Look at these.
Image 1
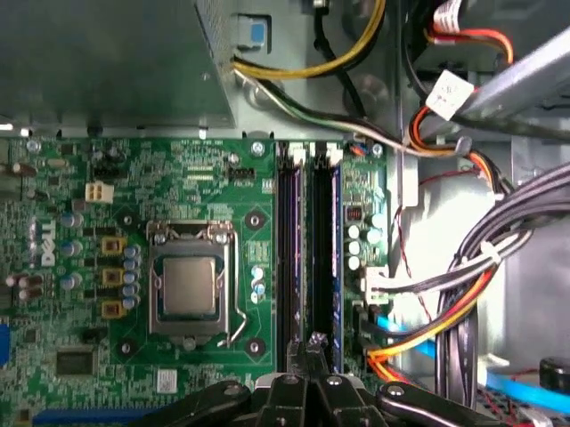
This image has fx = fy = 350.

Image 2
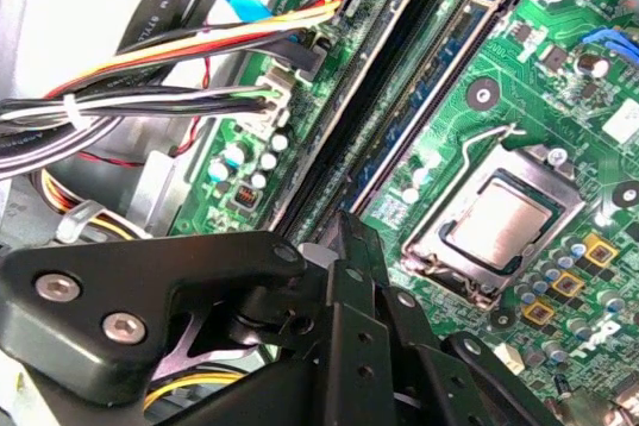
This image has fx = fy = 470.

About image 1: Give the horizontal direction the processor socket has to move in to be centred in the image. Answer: right
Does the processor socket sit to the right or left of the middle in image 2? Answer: right
